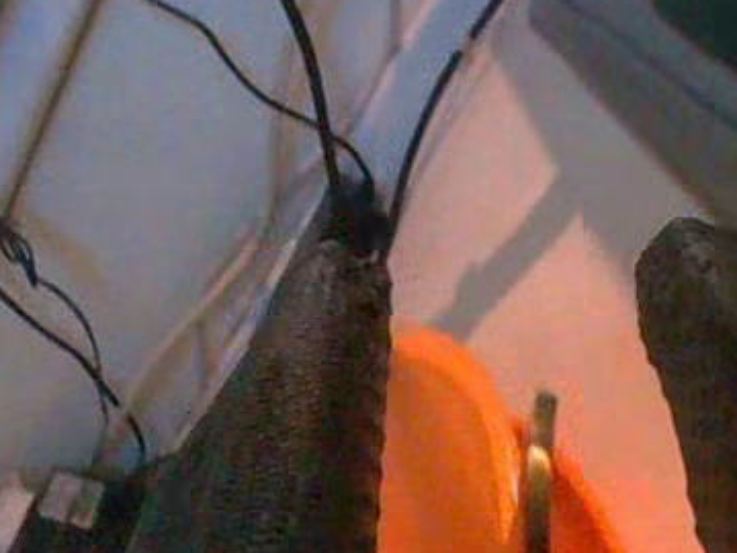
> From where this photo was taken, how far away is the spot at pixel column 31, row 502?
Approximately 55.6 centimetres.
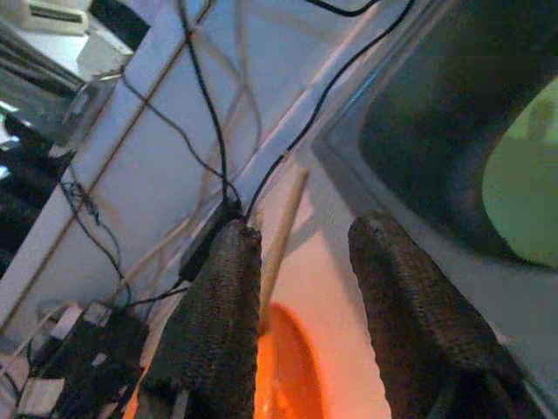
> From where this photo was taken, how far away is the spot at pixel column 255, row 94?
Approximately 46.8 centimetres.
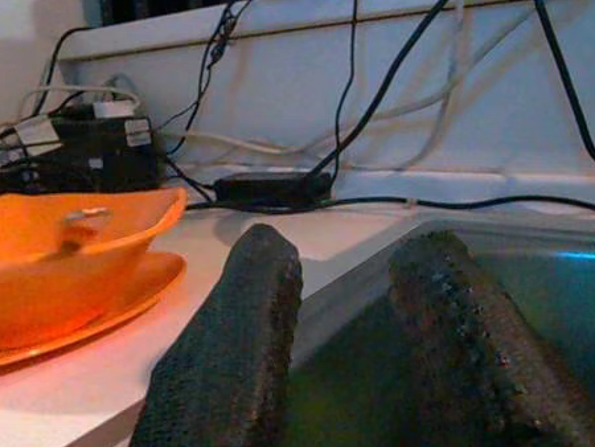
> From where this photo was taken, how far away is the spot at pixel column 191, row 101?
Approximately 70.8 centimetres.
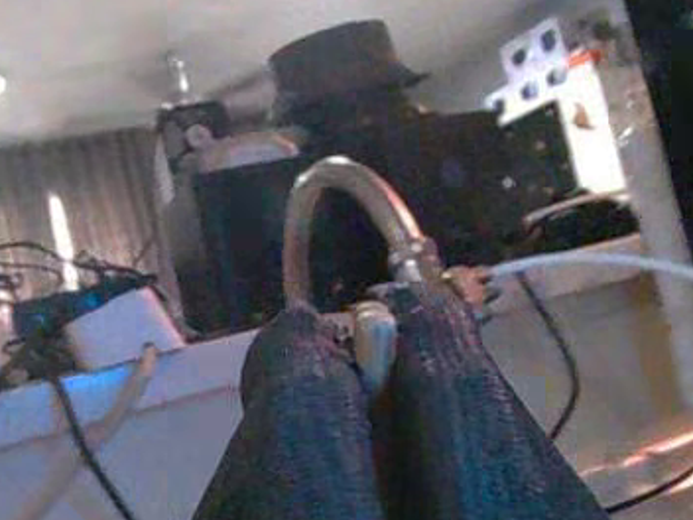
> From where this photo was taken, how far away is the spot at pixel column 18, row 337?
Approximately 55.2 centimetres.
